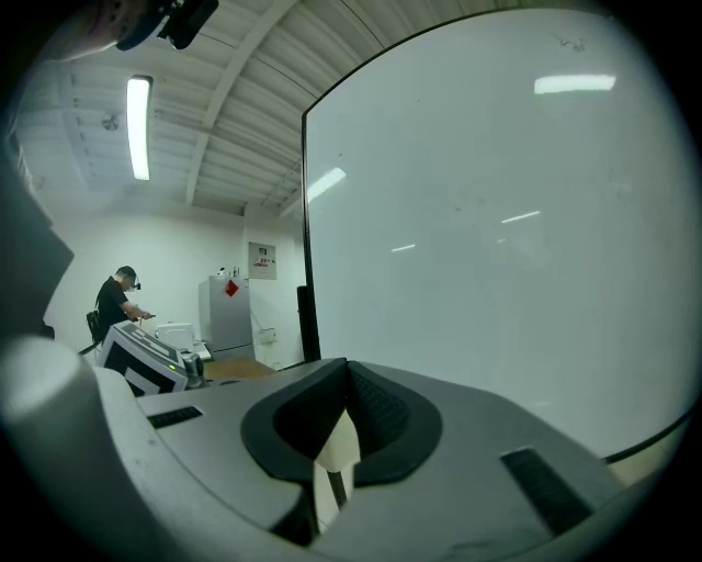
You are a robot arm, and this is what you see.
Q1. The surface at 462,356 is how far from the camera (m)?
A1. 0.167 meters.

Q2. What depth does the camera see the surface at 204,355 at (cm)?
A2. 102.2 centimeters.

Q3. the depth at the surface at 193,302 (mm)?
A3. 1679 millimeters.

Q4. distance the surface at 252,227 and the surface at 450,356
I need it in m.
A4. 2.815 meters.

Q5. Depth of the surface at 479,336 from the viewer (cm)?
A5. 15.6 centimeters.

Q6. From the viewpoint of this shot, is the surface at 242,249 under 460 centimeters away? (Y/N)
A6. Y.

